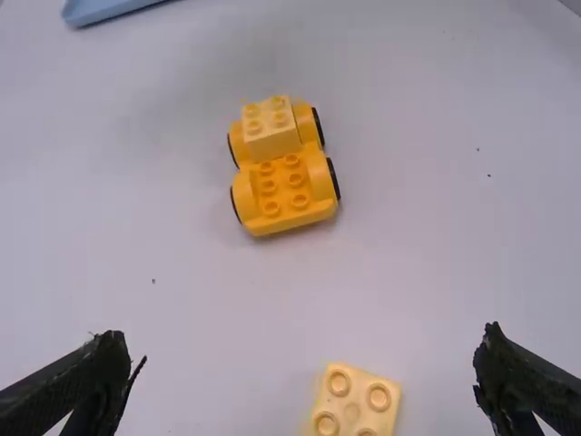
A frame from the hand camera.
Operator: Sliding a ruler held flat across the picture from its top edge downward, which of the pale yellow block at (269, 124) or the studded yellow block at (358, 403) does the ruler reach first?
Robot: The pale yellow block
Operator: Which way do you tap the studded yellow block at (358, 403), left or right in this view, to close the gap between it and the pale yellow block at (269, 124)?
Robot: Left
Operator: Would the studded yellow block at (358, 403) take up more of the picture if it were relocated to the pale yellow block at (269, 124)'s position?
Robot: No
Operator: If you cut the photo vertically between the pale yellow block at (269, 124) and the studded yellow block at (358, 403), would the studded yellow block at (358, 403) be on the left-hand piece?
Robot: No
